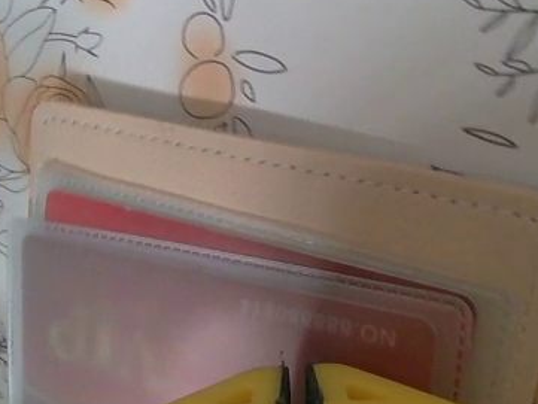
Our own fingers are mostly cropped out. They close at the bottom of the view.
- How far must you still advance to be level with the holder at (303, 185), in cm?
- 1.7 cm
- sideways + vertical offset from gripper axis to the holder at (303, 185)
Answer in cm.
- right: 0.1 cm and up: 2.8 cm
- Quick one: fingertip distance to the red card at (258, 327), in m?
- 0.013 m
